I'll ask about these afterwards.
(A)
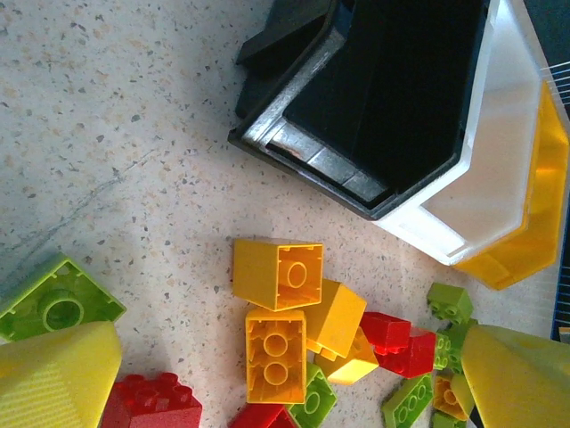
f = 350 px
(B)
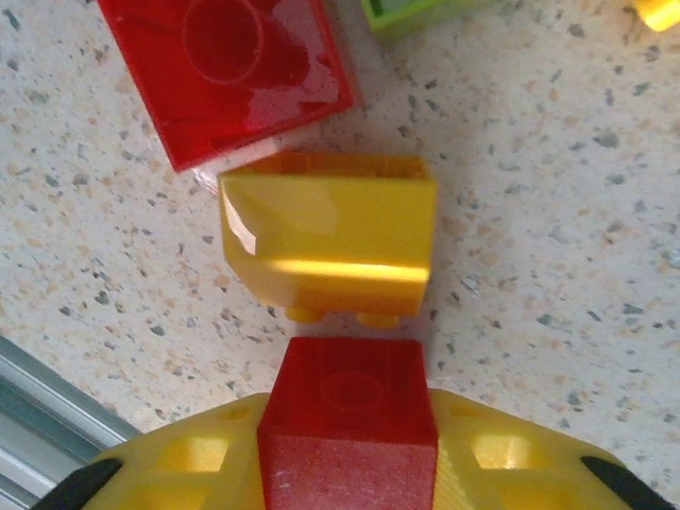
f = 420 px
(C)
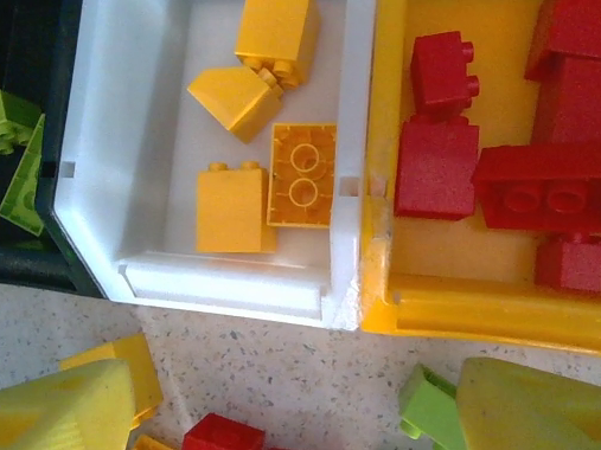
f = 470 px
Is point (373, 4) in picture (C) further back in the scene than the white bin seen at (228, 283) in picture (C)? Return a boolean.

false

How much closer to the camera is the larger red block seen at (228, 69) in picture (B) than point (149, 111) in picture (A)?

10.1 cm

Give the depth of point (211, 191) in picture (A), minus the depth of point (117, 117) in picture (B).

9.7 cm

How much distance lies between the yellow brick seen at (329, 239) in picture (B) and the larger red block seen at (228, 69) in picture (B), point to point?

roughly 3.2 cm

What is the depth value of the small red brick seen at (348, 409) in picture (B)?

roughly 7.9 cm

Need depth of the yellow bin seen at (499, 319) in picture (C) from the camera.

roughly 18.4 cm

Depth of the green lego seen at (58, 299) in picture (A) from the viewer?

roughly 12.5 cm

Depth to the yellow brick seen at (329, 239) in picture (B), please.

roughly 6.1 cm

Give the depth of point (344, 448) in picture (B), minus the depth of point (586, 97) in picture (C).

-11.7 cm

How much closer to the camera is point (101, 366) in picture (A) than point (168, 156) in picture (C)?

16.3 cm

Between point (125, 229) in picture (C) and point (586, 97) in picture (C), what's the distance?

roughly 20.7 cm

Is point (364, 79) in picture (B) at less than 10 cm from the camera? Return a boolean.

true

